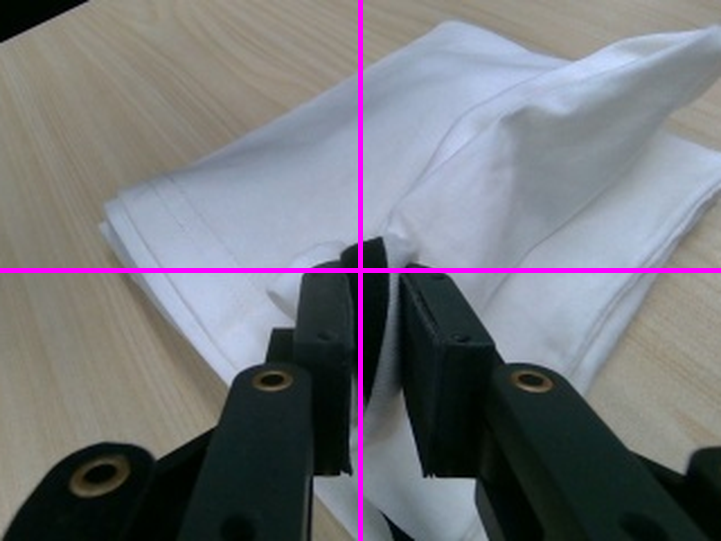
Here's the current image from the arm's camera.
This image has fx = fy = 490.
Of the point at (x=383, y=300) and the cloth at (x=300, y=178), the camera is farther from the cloth at (x=300, y=178).
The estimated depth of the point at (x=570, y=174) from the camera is 15 cm.
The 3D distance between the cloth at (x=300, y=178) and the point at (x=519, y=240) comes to 7 cm.
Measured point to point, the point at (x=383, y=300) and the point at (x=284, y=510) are 5 cm apart.
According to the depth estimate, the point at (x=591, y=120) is 13 cm from the camera.
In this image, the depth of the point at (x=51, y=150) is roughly 25 cm.
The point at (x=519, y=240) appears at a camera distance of 15 cm.
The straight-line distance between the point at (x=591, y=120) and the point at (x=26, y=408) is 20 cm.
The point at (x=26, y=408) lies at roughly 16 cm from the camera.
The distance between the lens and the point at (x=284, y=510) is 5 cm.
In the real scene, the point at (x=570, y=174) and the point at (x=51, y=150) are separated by 25 cm, point to point.
